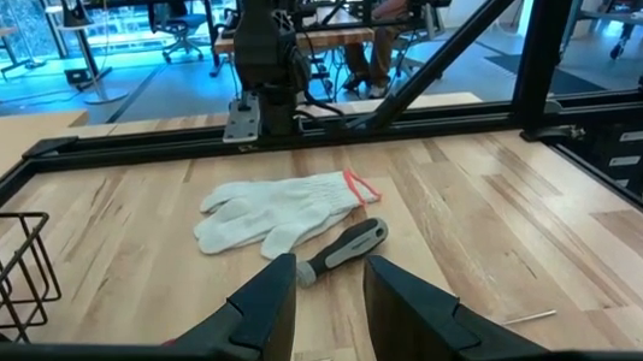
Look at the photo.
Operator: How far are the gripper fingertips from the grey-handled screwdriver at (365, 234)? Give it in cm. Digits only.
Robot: 25.1
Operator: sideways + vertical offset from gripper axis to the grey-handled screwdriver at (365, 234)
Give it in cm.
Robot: right: 5.3, then down: 9.0
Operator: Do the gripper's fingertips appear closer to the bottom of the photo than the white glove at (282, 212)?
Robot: yes
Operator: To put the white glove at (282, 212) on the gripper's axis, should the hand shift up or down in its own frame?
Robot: down
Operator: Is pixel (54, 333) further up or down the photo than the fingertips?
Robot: down
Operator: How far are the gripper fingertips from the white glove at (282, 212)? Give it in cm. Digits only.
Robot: 30.4
